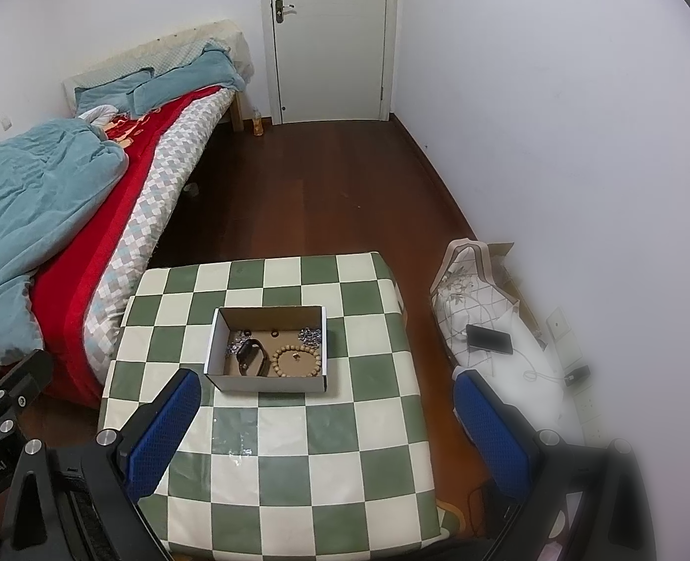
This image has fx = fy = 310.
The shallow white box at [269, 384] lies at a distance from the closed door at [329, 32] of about 2.28 meters.
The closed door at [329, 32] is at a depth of 1.64 meters.
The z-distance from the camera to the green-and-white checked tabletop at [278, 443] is 0.41 meters.
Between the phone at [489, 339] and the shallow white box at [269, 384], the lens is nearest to the shallow white box.
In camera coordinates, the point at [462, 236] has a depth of 1.39 meters.
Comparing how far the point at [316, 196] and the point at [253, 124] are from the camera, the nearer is the point at [316, 196].
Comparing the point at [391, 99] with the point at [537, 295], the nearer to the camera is the point at [537, 295].
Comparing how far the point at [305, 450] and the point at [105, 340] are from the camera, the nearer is the point at [305, 450].
